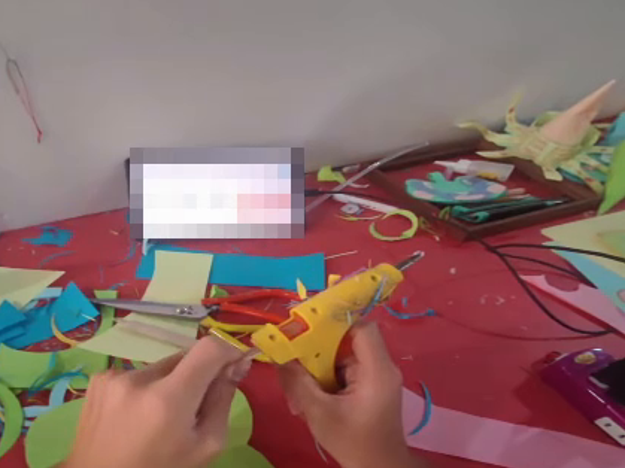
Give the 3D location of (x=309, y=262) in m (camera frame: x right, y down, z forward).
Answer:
(-0.005, 0.042, 0.551)

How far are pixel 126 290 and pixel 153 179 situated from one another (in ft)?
0.59

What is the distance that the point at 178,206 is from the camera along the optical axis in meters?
0.56

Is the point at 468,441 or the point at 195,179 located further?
the point at 195,179

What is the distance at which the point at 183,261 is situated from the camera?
525mm

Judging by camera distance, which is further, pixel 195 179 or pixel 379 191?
pixel 379 191

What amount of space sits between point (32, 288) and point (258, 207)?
290mm

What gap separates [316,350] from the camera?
0.28m

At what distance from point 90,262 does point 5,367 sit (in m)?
0.19

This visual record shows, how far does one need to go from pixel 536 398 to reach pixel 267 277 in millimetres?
283

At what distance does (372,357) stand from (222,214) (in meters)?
0.35

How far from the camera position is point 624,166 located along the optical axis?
30.23 inches

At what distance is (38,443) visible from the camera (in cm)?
30.5

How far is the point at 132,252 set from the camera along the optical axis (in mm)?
528

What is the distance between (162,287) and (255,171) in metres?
0.22

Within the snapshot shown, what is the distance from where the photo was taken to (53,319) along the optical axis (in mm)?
421

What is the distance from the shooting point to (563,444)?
1.327ft

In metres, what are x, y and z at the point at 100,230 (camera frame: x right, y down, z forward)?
(-0.259, -0.010, 0.553)

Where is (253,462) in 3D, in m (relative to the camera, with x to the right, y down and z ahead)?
(-0.040, 0.222, 0.318)

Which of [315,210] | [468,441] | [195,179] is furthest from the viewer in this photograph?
[315,210]

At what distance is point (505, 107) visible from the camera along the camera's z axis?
858 mm

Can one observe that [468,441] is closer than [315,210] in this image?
Yes

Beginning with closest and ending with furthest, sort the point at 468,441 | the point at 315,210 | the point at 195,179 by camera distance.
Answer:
the point at 468,441 < the point at 195,179 < the point at 315,210
